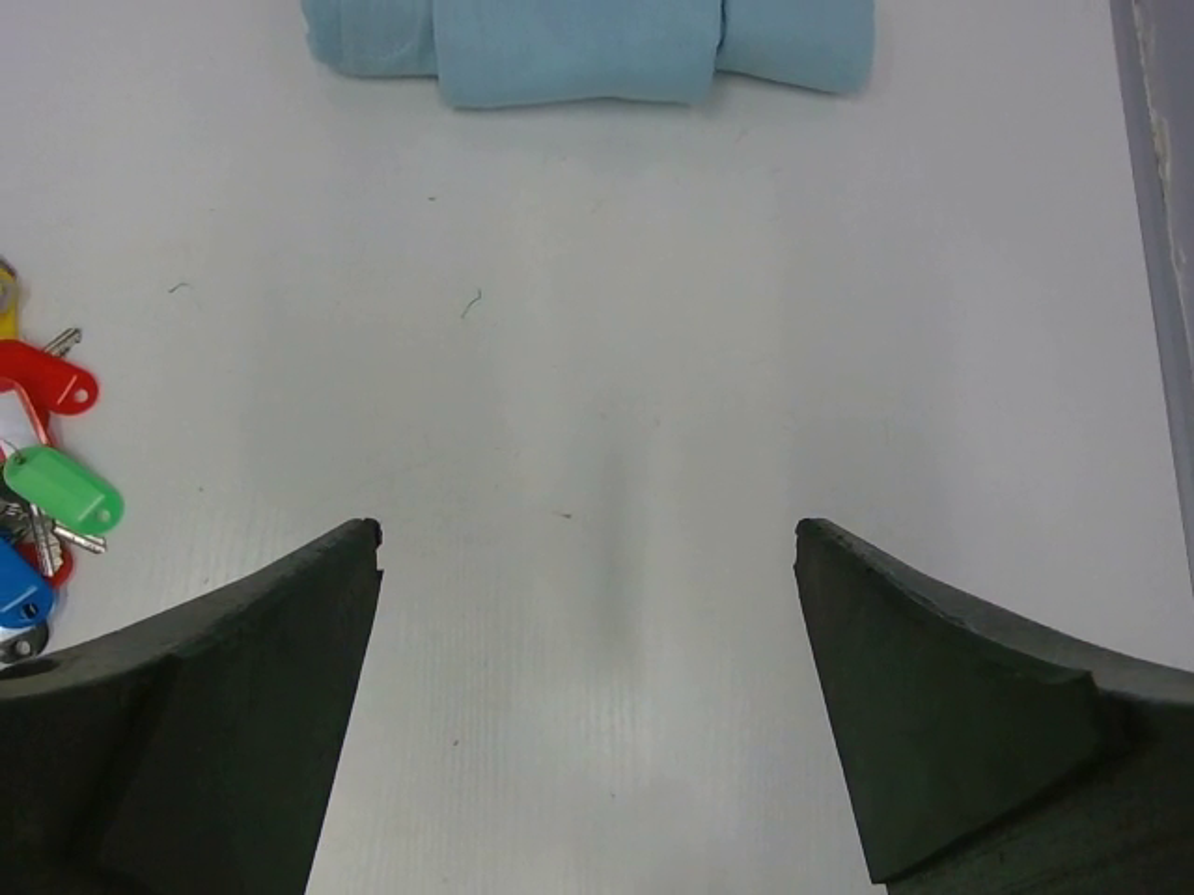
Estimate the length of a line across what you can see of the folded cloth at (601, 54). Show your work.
True span ≈ 27.9 cm
Endpoints: (314, 54), (872, 54)
Apparent span = 872 - 314 = 558 px
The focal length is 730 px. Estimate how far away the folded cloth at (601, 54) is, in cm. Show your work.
Depth = focal length * true span / apparent span = 730 * 27.9 / 558 = 36.5 cm
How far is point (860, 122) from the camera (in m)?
0.393
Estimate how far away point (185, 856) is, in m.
0.080
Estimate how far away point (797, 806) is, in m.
0.318
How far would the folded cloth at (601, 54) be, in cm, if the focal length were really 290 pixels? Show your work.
Depth = focal length * true span / apparent span = 290 * 27.9 / 558 = 14.5 cm
